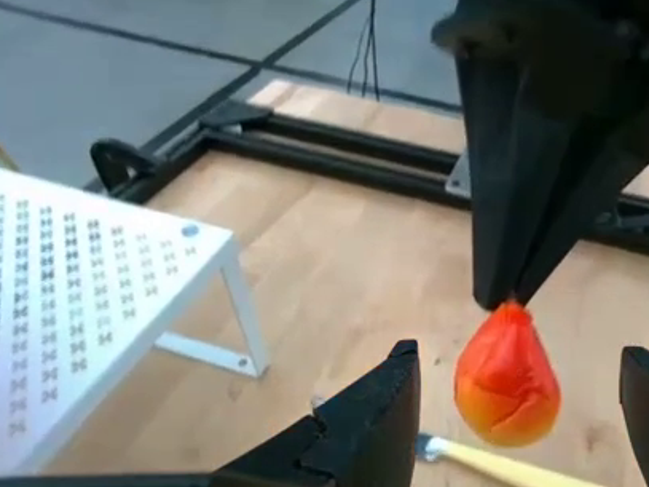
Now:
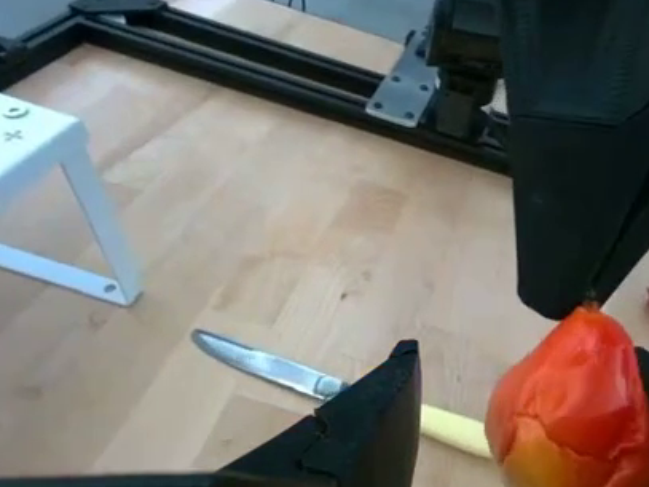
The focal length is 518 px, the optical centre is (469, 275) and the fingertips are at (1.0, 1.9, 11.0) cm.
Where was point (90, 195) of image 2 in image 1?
[236, 289]
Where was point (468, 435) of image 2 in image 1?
out of view
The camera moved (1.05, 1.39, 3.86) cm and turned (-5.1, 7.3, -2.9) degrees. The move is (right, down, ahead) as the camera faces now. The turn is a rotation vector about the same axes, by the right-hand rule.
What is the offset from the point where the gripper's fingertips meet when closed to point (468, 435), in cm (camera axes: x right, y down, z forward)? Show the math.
In image 1: out of view, so can't triangulate
Estimated depth ~ 31.6 cm
Right of the camera = (x - centre x) * depth / focal length = (468 - 469) * 31.6 / 518 = -0.1 cm
Down from the camera = (y - centre y) * depth / focal length = (435 - 275) * 31.6 / 518 = 9.8 cm
Offset = (right, down, depth) - fingertips = (-0.1, 9.8, 31.6) - (1.0, 1.9, 11.0) = (-1.1, 7.9, 20.6) cm
Would closing now pinch that exact spot? no
